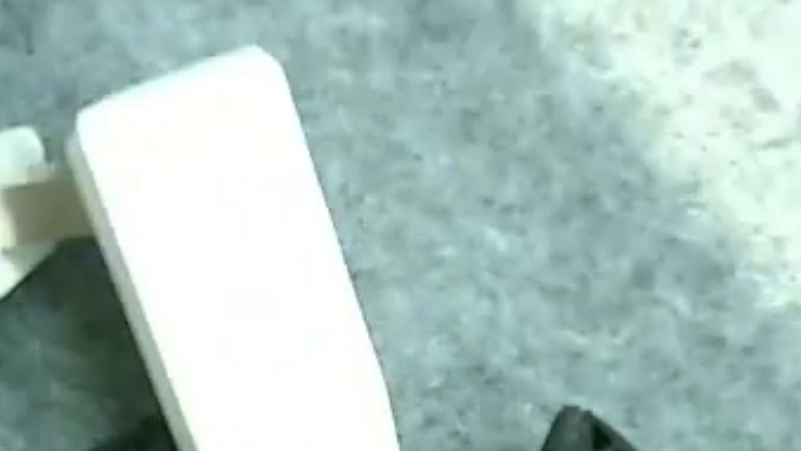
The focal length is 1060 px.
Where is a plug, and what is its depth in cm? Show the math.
Pixel: (192, 168)
Edges: (148, 361), (356, 292)
Span in the image = √((356 - 148)² + (361 - 292)²) = 219 px
Real span ≈ 2.1 cm
Distance = focal length × real span / span in the image = 1060 × 2.1 / 219 = 10.2 cm
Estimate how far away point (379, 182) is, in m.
0.12
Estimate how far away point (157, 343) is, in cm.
10.1
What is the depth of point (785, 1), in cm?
12.1
